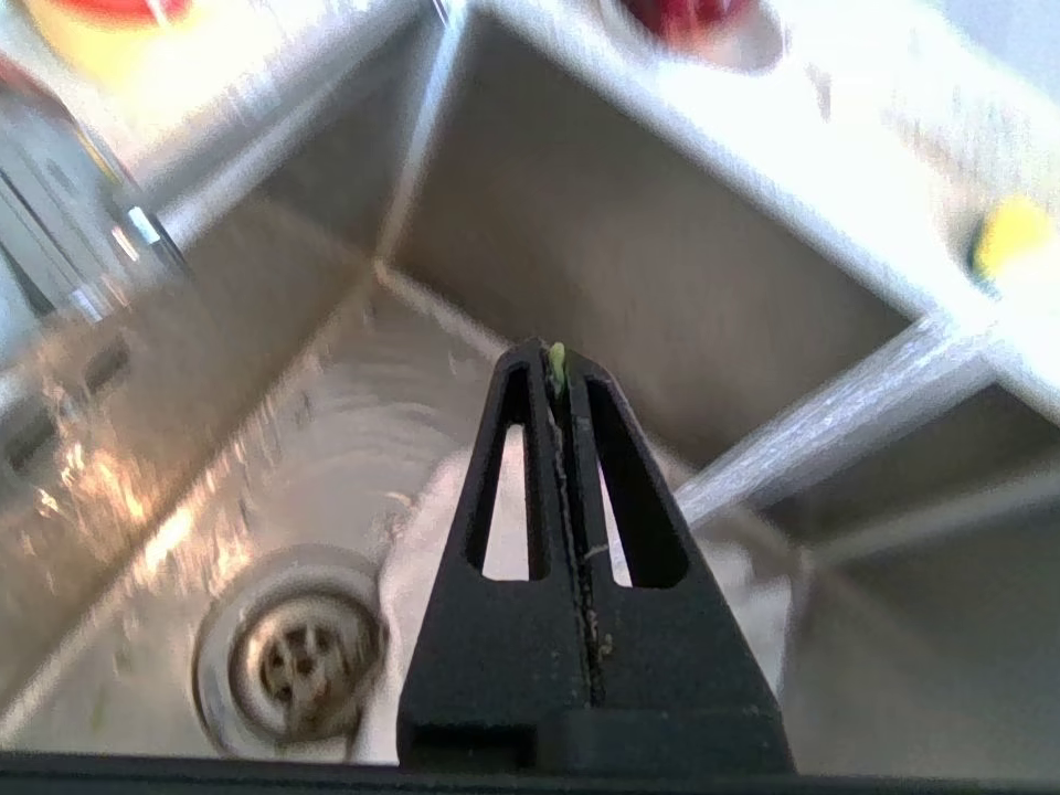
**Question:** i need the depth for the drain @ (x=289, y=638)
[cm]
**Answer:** 41.4

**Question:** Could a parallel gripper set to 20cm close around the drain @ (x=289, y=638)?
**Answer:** yep

